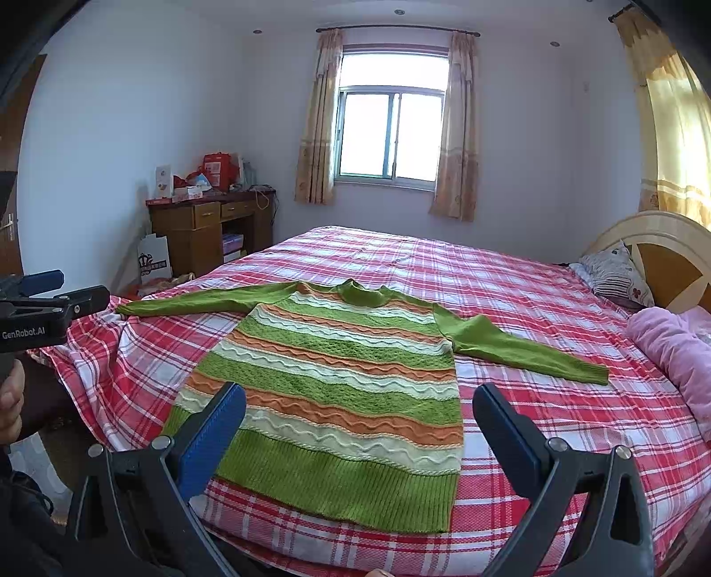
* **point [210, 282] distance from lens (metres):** 0.7
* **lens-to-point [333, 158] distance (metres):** 2.2
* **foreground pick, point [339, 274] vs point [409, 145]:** point [339, 274]
